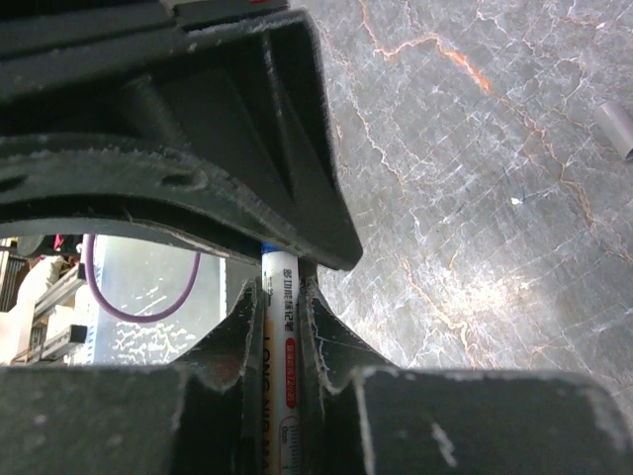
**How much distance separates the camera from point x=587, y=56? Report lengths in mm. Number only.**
250

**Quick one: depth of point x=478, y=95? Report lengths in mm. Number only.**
292

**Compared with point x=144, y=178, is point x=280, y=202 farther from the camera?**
yes

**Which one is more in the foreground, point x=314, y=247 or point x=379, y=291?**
point x=314, y=247

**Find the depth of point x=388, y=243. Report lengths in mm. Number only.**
313

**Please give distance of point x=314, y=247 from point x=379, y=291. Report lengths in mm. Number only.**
194

